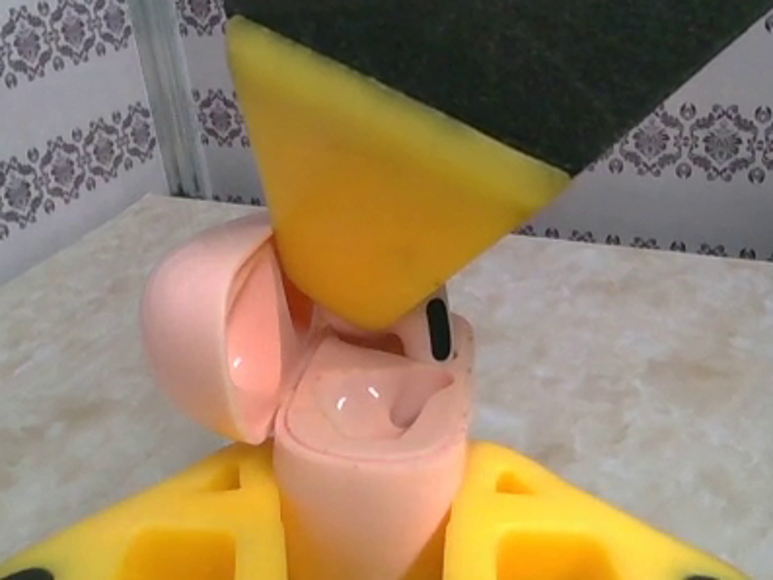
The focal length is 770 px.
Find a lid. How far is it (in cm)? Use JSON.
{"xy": [224, 322], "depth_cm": 7.6}
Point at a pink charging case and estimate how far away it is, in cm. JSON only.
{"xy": [363, 411], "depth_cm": 8.2}
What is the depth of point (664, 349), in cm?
52.7
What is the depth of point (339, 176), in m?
0.08
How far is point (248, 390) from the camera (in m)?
0.08
